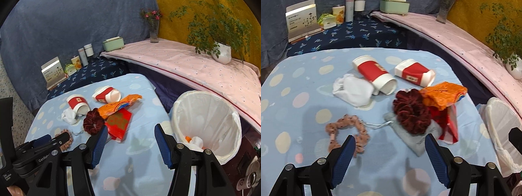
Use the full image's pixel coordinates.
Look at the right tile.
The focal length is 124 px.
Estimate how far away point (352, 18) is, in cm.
71.8
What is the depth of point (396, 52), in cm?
39.8
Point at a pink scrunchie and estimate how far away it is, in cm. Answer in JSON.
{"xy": [346, 131], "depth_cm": 20.2}
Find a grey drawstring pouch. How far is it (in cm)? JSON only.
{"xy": [409, 137], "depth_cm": 20.8}
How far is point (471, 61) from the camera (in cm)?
39.2
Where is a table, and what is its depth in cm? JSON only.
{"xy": [288, 97], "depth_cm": 23.2}
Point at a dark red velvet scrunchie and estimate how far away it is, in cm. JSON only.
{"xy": [412, 111], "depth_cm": 20.6}
